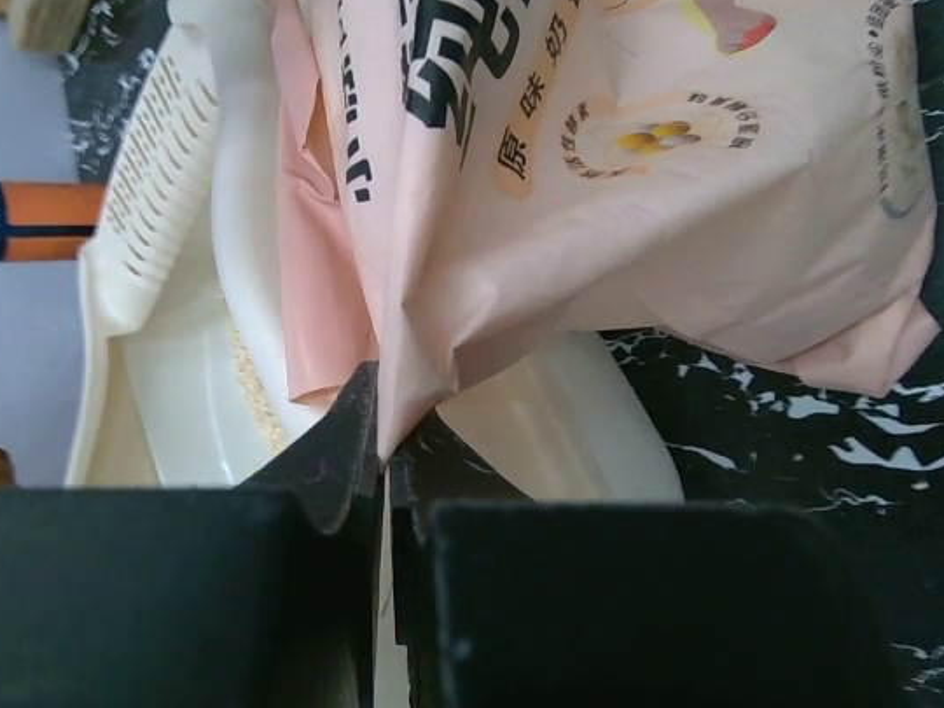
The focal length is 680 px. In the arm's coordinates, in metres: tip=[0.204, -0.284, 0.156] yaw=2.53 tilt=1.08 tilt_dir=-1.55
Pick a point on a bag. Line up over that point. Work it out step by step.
Bag: at (621, 95)
Going straight down, the gripper lands at: (682, 333)
Offset right in the image ≈ 0.030 m, ignoring height (the point only appears left of the landing spot because of the viewpoint)
Offset up in the image ≈ 0.064 m
Image right, in the arm's axes = (cos(yaw), sin(yaw)) = (cos(2.53), sin(2.53)) = (-0.819, 0.574)
Image up, in the arm's axes = (-sin(yaw), cos(yaw)) = (-0.574, -0.819)
Move = offset right × image right + offset up × image up = 0.030 × (-0.819, 0.574) + 0.064 × (-0.574, -0.819) = (-0.061, -0.035) m
Target = tip + move = (0.204, -0.284) + (-0.061, -0.035) = (0.143, -0.319) m
Distance to move = √((-0.061)² + (-0.035)²) = 0.070 m
Lined up before the move (within 0.02 m)? 0.070 ≥ 0.02, so no
